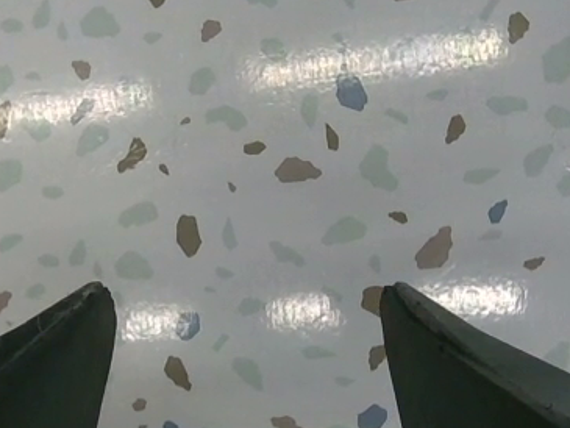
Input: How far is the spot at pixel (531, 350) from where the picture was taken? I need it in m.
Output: about 0.283 m
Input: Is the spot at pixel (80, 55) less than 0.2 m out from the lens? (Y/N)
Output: N
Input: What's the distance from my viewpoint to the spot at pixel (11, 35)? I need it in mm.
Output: about 298 mm
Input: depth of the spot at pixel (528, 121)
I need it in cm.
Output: about 27.0 cm
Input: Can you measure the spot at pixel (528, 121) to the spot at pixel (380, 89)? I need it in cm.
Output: about 6.5 cm
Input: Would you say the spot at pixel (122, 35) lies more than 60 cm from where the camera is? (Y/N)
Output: N
